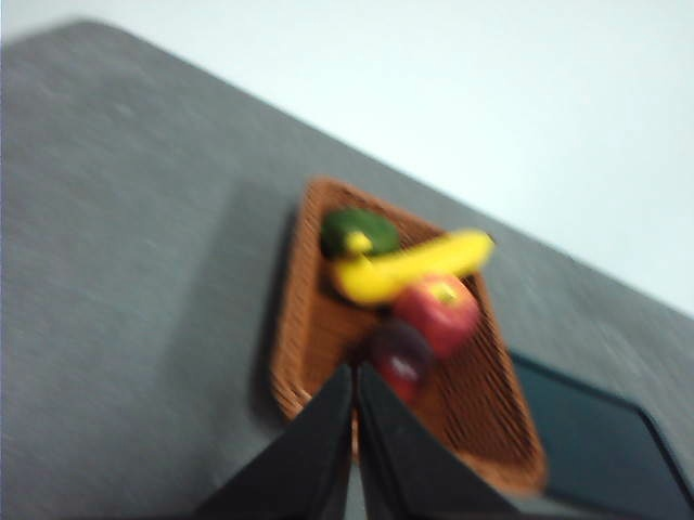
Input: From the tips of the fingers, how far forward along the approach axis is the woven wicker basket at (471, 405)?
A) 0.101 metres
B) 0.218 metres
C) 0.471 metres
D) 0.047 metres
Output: B) 0.218 metres
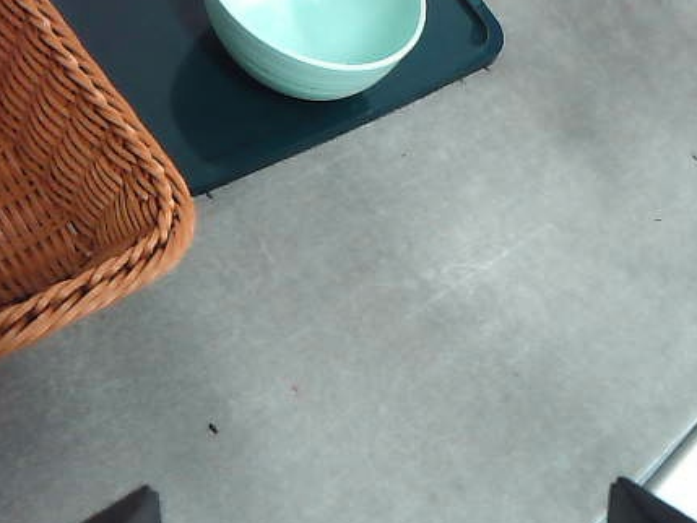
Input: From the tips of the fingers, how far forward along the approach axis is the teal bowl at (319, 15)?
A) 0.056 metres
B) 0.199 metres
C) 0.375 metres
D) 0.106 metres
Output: C) 0.375 metres
